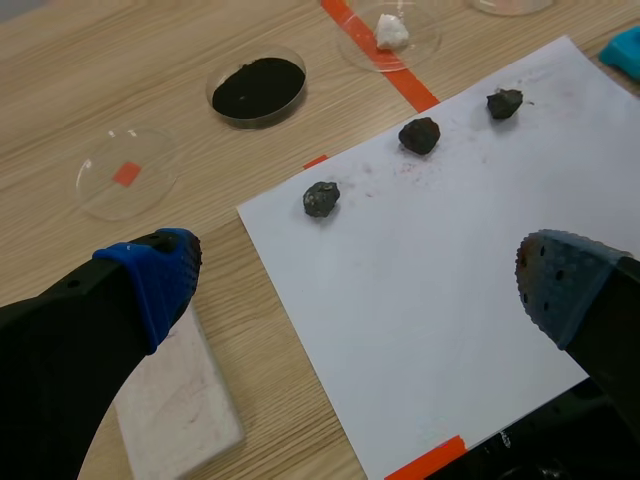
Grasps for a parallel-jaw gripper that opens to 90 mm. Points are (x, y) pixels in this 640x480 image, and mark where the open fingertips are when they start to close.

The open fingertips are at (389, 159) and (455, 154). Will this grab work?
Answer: No

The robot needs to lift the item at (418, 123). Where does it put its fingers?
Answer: [[416, 108], [426, 176]]

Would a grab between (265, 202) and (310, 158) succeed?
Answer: No

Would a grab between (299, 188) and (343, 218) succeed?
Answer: Yes

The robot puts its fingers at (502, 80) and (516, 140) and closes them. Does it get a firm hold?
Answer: Yes

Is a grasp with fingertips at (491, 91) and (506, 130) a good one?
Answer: Yes

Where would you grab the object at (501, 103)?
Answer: [[467, 118], [541, 101]]

